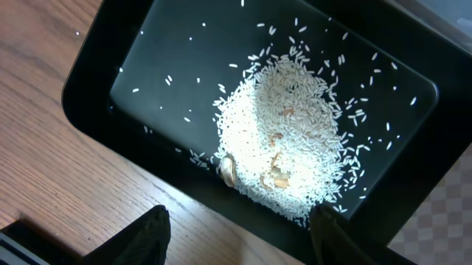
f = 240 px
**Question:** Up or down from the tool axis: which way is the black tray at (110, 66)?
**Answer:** up

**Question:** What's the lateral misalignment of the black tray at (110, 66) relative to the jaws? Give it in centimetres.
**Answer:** 10.8 left

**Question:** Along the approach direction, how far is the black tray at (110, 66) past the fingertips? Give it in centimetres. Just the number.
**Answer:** 13.6

